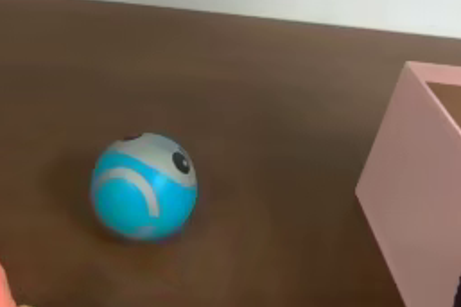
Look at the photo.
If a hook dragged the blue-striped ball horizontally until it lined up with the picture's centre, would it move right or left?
Right.
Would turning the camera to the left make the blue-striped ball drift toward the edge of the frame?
No.
